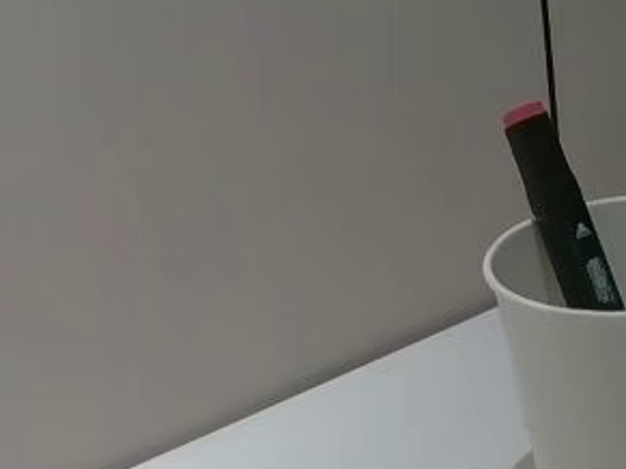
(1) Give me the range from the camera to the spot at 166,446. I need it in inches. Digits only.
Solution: 16.8
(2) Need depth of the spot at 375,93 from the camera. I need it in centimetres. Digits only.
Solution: 43.8
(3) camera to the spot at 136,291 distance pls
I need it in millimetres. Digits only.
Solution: 399
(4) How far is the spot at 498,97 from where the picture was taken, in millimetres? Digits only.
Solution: 475
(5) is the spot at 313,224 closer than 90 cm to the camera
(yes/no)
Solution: Yes
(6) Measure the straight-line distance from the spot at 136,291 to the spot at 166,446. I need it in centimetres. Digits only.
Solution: 8.8
